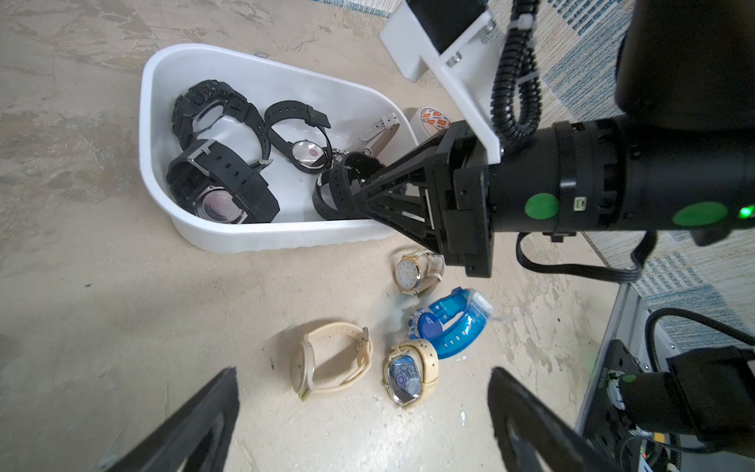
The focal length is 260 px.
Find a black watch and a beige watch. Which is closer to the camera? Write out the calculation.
Black watch: at (308, 156), depth ≈ 28.8 cm
Beige watch: at (302, 362), depth ≈ 17.8 cm
Depths: 17.8 < 28.8
Answer: beige watch
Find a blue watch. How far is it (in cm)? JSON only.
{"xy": [473, 310], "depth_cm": 21.2}
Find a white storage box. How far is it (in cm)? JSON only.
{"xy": [185, 64], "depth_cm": 20.7}
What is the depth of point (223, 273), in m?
0.207
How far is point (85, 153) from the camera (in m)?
0.199
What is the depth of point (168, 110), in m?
0.209
